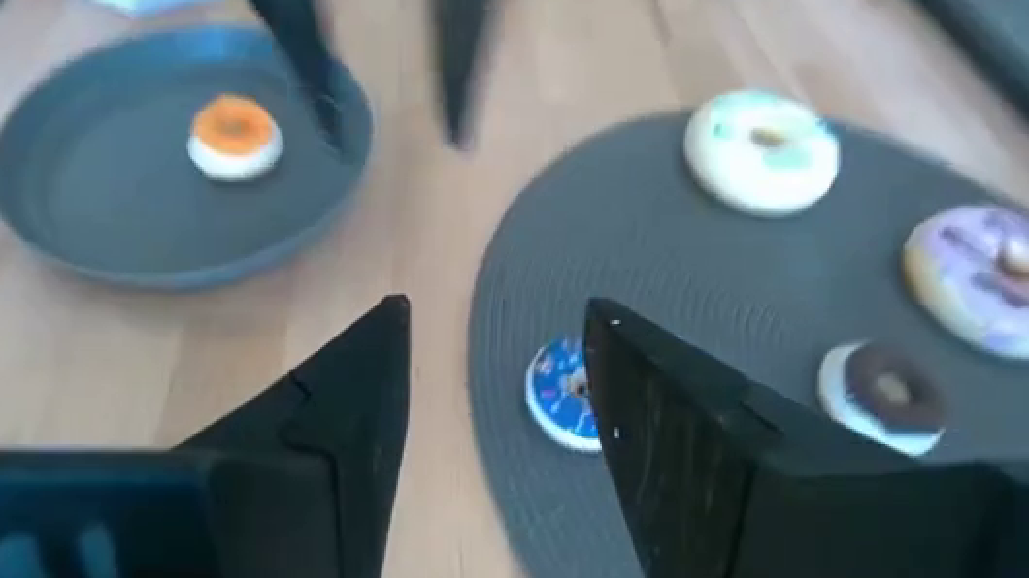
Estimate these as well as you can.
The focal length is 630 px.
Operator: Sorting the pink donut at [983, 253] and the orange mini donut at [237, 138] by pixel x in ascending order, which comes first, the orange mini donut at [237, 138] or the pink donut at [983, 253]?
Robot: the orange mini donut
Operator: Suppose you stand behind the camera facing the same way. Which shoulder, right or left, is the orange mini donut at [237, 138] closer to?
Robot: left
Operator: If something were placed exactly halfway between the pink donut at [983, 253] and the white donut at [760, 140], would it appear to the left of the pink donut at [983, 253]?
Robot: yes
